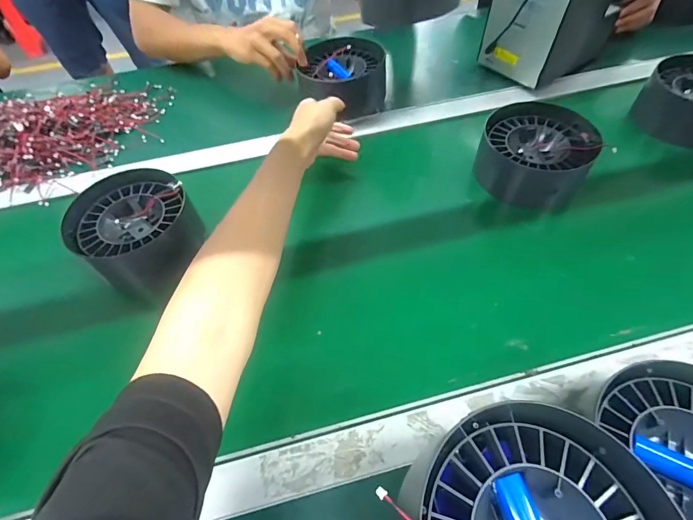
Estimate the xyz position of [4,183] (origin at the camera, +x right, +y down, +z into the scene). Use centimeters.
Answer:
(-50.1, -11.2, 54.6)

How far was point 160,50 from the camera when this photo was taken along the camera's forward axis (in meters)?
0.65

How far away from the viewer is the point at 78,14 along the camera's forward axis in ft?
3.73

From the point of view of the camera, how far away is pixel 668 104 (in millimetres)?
552

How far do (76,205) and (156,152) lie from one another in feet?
0.58

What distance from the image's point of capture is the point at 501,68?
0.64 meters

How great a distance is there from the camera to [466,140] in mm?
669

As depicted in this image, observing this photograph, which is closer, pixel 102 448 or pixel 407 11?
pixel 102 448

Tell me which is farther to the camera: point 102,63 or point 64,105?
point 102,63

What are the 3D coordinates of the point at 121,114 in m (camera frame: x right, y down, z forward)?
(-0.378, -0.245, 0.626)

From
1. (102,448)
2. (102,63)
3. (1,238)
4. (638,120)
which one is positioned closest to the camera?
(102,448)

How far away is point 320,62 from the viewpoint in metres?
0.59

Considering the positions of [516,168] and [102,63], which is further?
[102,63]

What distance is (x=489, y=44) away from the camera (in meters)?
0.63

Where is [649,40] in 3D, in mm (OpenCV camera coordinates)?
(578, -419, 709)

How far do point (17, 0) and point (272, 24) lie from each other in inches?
39.68

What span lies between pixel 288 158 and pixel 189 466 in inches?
11.74

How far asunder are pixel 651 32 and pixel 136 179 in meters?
0.94

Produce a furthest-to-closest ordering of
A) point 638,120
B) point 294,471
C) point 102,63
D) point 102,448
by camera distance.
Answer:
point 102,63 → point 638,120 → point 294,471 → point 102,448

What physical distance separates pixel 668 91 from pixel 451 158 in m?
0.32

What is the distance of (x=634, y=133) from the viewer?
0.59m

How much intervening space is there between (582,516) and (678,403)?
155mm

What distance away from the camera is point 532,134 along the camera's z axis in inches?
20.42
